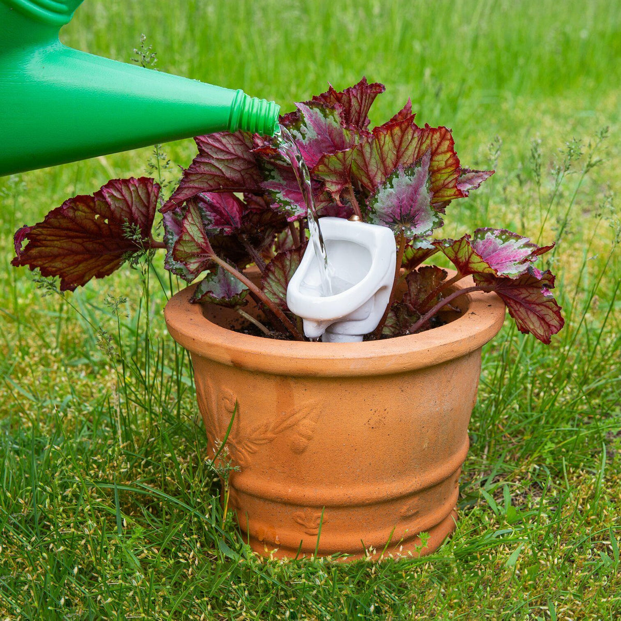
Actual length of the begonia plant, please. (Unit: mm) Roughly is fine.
398
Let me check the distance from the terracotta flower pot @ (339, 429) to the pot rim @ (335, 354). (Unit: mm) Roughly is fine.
60
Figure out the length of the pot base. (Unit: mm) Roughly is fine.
152
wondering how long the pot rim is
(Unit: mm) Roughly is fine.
223
